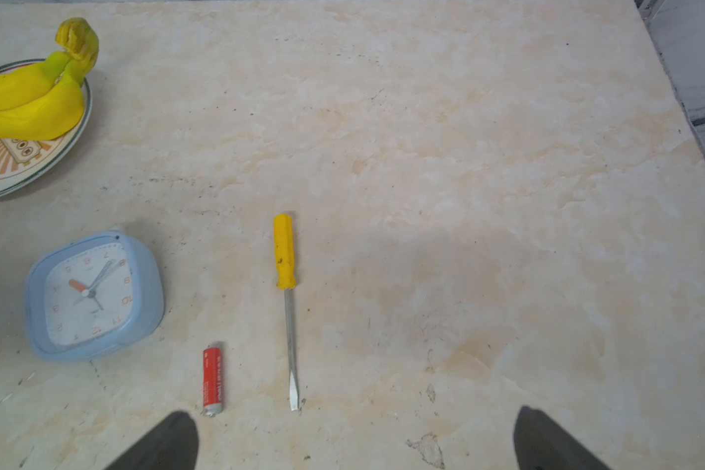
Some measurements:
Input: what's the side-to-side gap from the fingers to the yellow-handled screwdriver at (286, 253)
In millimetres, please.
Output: Maybe 66 mm to the left.
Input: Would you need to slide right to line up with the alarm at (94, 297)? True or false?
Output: false
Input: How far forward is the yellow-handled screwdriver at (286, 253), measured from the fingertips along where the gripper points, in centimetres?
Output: It's 19.6 cm.
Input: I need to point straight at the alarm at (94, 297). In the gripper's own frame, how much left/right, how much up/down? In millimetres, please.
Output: Move the gripper 216 mm to the left and 82 mm down.
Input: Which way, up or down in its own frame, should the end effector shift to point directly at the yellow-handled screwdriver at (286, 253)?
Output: You'd move down.
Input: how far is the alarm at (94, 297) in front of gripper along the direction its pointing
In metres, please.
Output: Estimated 0.153 m.
